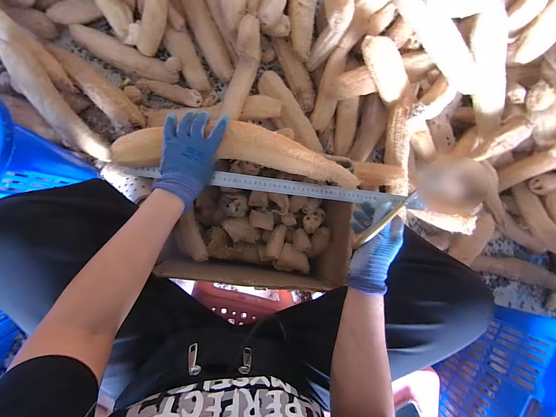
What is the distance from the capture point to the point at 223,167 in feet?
1.955

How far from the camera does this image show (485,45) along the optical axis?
66.4 centimetres

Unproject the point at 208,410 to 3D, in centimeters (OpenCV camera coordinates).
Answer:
(-6.8, 19.8, 24.6)

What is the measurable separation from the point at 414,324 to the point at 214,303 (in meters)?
0.395

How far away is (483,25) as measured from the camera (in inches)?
25.50

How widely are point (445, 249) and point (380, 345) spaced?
67.3 cm

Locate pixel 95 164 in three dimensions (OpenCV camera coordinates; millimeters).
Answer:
(-525, -126, 724)

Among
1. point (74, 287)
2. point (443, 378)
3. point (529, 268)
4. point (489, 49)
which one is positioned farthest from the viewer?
point (529, 268)

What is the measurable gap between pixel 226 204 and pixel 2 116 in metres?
0.381

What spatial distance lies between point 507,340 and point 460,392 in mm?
194

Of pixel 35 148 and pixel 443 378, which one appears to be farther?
pixel 443 378

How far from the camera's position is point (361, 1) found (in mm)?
671

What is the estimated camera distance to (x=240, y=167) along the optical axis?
60.3 cm

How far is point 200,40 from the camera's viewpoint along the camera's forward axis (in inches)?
29.68

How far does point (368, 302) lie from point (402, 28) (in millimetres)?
747

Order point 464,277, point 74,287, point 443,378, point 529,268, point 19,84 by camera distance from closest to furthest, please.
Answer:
point 74,287, point 464,277, point 19,84, point 443,378, point 529,268

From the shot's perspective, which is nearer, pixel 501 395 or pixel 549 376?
pixel 549 376

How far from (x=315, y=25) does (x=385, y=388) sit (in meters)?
0.950

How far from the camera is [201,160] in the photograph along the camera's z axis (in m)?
0.408

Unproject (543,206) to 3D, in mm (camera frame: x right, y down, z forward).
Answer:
(872, -8, 827)

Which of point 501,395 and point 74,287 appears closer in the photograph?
point 74,287

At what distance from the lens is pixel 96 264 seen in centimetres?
32.3

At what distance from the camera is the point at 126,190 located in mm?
719
